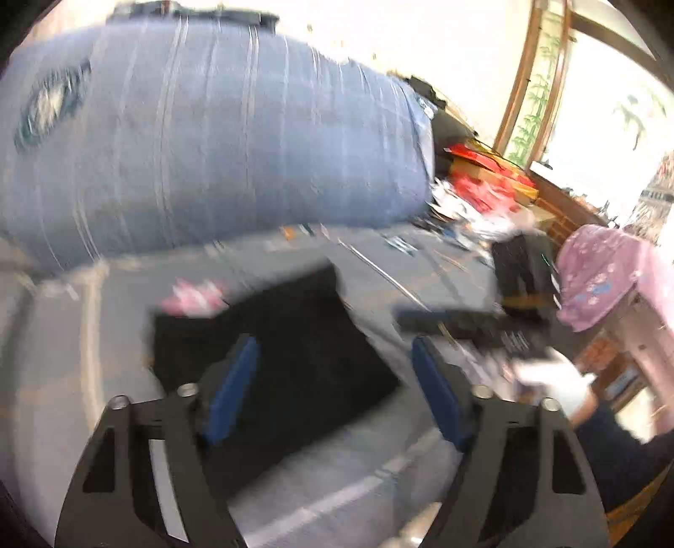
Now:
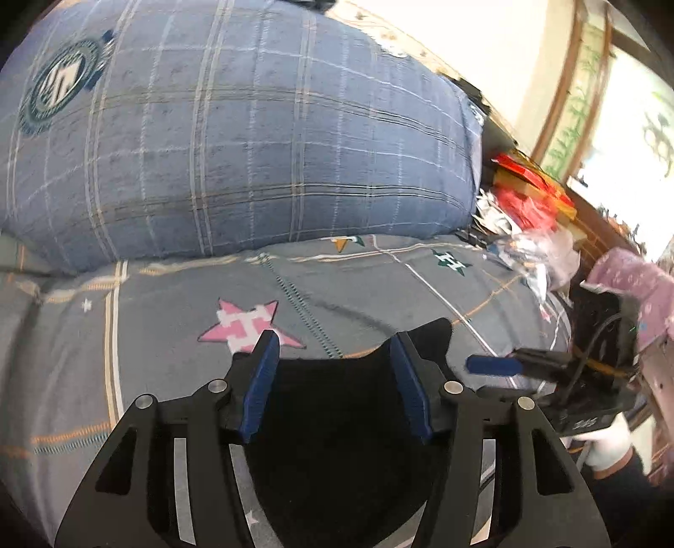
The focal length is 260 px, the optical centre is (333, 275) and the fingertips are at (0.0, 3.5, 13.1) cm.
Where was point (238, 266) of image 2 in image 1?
[197, 254]
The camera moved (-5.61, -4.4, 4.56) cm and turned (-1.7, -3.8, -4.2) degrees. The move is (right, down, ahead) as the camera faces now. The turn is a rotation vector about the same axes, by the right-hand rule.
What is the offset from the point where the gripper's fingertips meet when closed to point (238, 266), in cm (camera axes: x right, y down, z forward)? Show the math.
Same point in image 1: (197, 254)
Lens distortion: too large to triangulate
Depth ≈ 34.5 cm
Right of the camera ≈ -13.2 cm
Down from the camera ≈ -1.3 cm
From the fingertips = (right, down, depth) - fingertips = (-13.2, -1.3, 34.5) - (0.0, 3.5, 13.1) = (-13.2, -4.8, 21.4) cm
Is that point where the fingertips would close? no
